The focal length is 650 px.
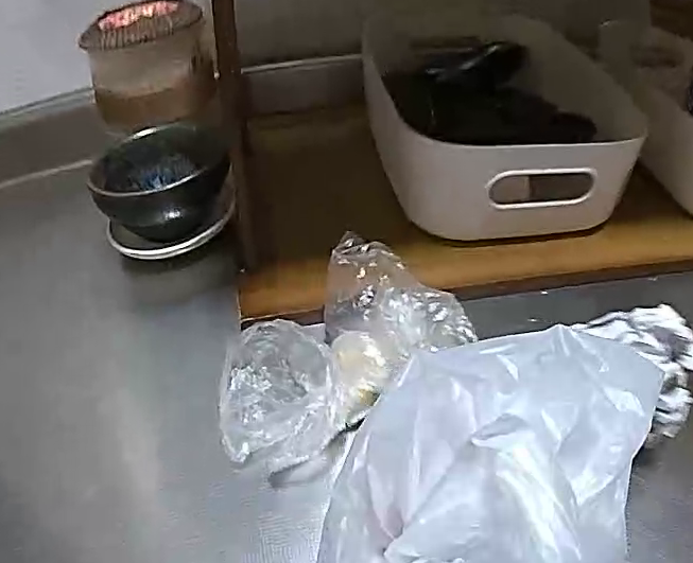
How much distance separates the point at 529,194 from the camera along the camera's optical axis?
338mm

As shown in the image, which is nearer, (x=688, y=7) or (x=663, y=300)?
(x=663, y=300)

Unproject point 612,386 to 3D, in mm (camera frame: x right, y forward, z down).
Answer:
(56, 129, 21)

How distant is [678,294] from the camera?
1.090 feet

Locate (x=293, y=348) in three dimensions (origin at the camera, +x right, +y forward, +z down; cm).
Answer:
(-2.2, 27.5, 2.8)

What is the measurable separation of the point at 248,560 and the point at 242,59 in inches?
14.67

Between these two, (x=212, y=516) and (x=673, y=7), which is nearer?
(x=212, y=516)

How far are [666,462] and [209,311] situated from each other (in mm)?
237

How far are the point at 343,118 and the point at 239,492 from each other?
315 millimetres

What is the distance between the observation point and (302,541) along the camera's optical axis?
0.24m

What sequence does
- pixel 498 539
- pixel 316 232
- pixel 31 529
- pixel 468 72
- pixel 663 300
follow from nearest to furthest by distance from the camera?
pixel 498 539 < pixel 31 529 < pixel 663 300 < pixel 316 232 < pixel 468 72

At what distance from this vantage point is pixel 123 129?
1.292 feet

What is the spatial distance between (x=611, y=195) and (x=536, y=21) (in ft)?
0.60

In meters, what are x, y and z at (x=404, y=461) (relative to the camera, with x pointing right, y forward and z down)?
(0.011, 0.123, 0.035)

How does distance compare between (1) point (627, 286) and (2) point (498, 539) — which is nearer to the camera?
(2) point (498, 539)

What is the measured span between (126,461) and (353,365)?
0.361 feet

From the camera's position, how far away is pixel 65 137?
472 millimetres

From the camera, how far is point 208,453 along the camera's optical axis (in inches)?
10.65

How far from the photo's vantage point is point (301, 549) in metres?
0.23

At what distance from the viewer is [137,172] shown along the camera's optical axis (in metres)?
0.36

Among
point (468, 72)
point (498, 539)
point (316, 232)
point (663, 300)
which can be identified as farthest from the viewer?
point (468, 72)

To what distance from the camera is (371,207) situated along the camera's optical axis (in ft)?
1.29

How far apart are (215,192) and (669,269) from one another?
0.865 feet
